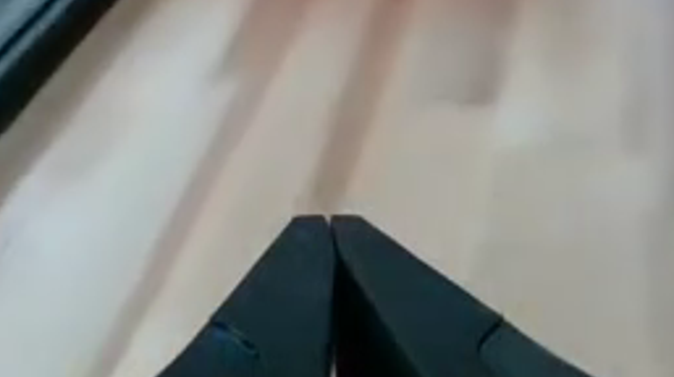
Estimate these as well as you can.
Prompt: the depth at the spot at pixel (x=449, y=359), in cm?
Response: 7.0 centimeters from the camera.

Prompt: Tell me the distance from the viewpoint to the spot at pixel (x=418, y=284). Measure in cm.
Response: Depth: 8.5 centimeters.

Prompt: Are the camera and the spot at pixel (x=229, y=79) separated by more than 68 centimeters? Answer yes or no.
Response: No.

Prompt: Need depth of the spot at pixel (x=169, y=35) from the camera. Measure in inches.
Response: Close to 14.5 inches.

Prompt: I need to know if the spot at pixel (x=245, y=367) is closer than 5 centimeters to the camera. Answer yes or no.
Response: No.

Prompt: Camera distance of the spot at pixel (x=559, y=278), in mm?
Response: It's about 245 millimeters away.

